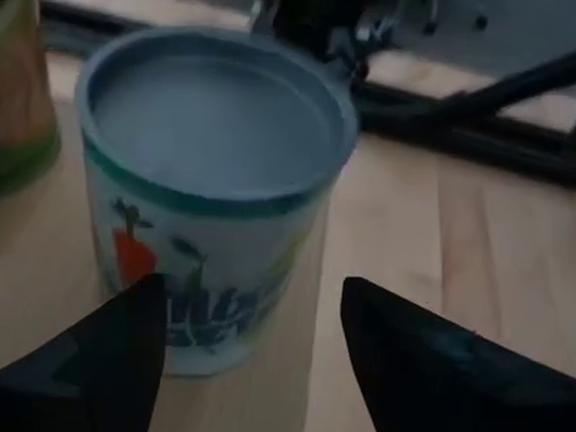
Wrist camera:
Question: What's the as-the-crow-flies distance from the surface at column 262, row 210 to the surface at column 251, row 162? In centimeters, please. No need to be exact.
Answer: Roughly 2 centimeters.

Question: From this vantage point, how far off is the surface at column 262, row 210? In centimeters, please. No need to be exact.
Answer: Roughly 10 centimeters.

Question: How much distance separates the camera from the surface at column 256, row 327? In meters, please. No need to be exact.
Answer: Roughly 0.14 meters.

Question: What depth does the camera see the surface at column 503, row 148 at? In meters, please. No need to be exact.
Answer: Roughly 0.51 meters.

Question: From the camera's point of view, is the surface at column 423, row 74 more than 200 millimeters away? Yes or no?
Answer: Yes.

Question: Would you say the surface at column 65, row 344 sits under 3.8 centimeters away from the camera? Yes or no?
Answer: No.

